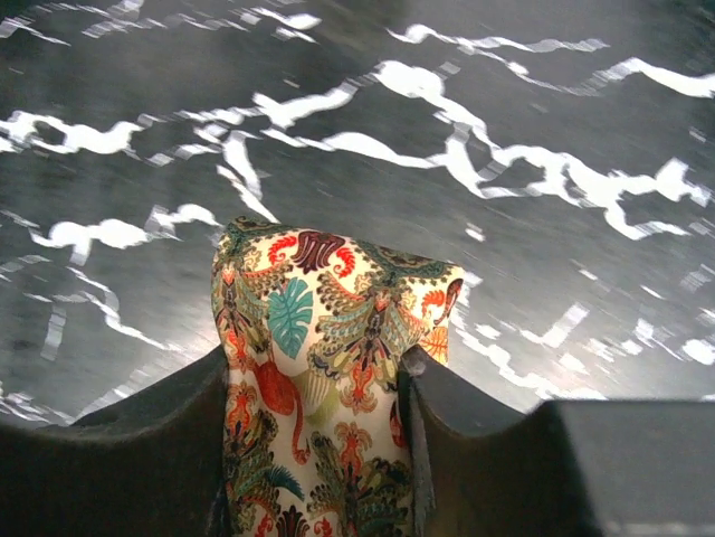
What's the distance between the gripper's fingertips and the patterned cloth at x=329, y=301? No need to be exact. Something like 2 inches.
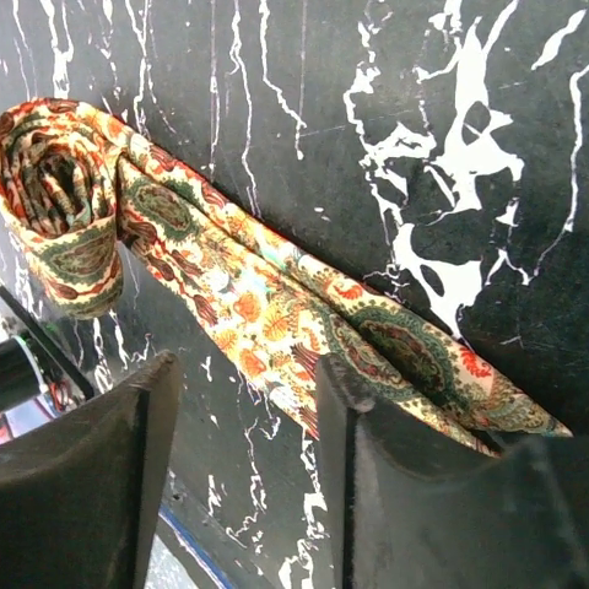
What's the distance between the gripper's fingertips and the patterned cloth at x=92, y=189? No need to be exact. Something like 5 inches.
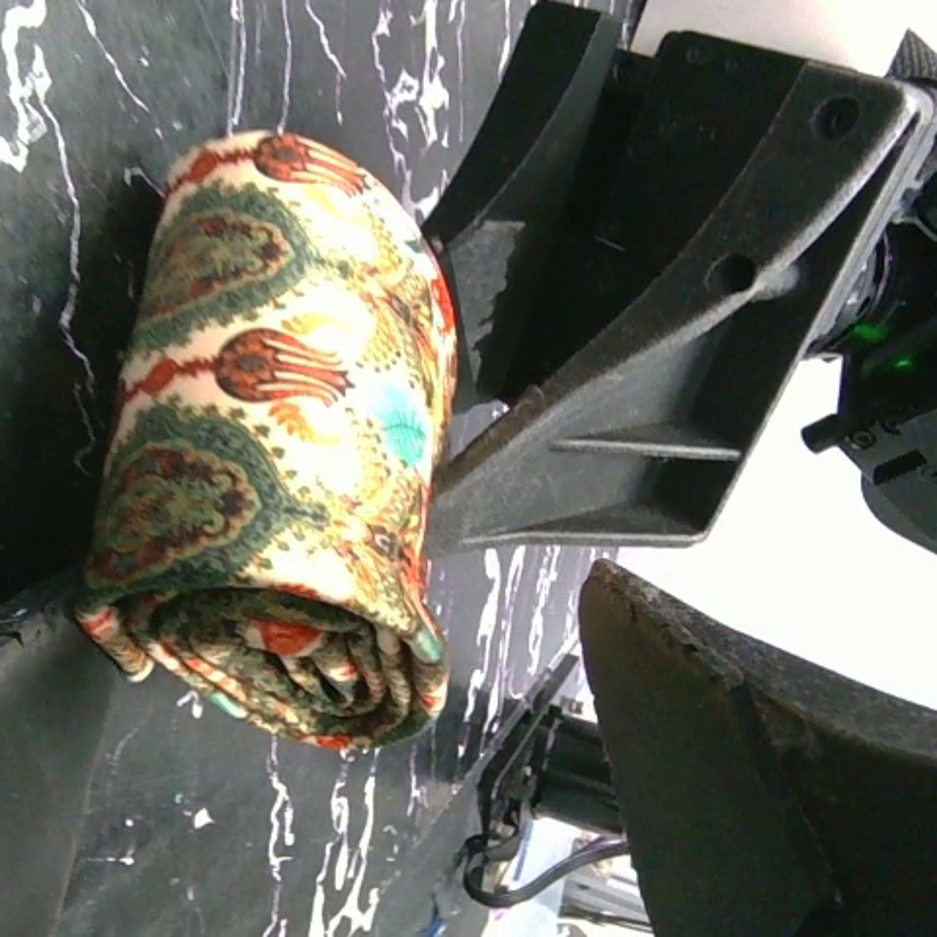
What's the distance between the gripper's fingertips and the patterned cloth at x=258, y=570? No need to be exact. Something like 2 inches.
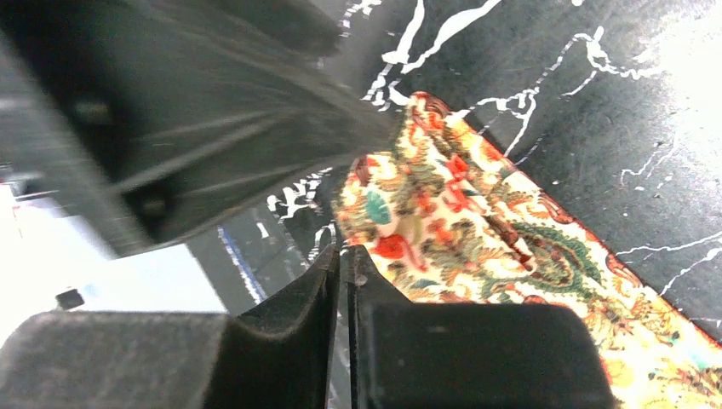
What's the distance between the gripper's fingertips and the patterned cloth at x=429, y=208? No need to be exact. Something like 2 inches.
